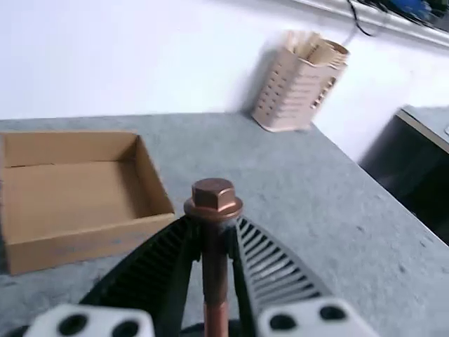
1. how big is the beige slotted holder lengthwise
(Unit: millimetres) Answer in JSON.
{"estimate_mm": 218}
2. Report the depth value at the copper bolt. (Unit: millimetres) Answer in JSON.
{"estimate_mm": 117}
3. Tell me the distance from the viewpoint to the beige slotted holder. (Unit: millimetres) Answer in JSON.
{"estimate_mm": 641}
